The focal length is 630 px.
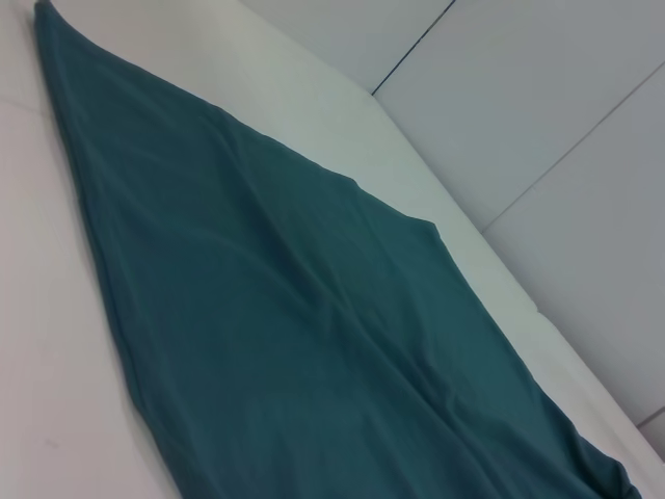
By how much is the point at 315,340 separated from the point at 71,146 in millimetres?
189

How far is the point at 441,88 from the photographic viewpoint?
3.866 feet

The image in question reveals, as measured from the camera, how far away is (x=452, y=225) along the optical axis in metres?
0.96

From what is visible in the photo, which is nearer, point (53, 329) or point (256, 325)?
point (53, 329)

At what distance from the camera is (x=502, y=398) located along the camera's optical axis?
0.57 meters

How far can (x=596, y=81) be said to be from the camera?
993 millimetres

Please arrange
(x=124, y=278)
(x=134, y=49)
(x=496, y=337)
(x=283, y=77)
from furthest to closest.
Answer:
(x=283, y=77)
(x=496, y=337)
(x=134, y=49)
(x=124, y=278)

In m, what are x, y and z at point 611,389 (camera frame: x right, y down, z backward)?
(0.413, 0.196, -0.923)

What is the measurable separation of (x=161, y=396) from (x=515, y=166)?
90.0 centimetres

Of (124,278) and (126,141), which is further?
(126,141)

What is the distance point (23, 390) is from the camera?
9.41 inches

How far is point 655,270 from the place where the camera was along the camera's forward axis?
904mm

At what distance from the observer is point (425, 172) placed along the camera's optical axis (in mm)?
1100

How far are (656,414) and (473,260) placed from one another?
0.33 meters

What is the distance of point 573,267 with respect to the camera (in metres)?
0.98

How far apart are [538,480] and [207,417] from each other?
1.016ft

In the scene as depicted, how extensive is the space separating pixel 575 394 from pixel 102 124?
24.22 inches

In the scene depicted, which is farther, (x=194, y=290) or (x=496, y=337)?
(x=496, y=337)

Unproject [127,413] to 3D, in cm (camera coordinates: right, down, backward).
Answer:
(-8.2, 6.6, -26.5)

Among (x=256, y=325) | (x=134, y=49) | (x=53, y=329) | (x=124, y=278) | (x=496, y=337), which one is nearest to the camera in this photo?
(x=53, y=329)

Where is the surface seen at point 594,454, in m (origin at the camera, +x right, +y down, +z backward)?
(0.250, 0.187, -0.594)

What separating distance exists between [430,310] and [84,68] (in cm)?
36.2

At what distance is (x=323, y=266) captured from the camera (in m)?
0.51
